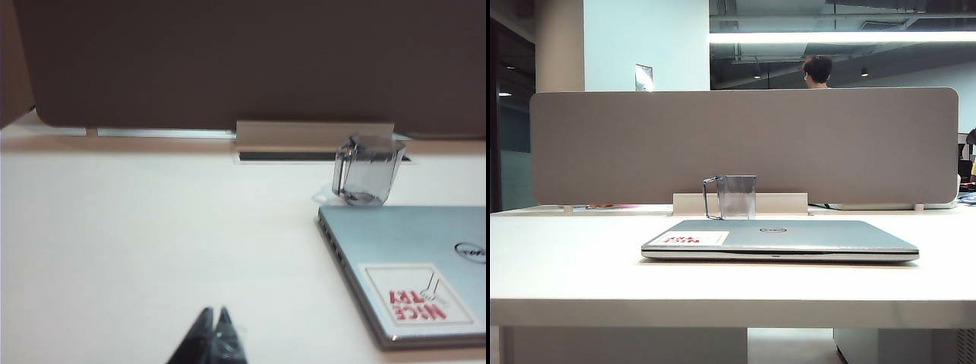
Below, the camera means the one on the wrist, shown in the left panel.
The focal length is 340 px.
forward TCP travel left to the laptop at (414, 266):
0.23 m
the laptop at (414, 266) side relative to gripper (left/right):
right
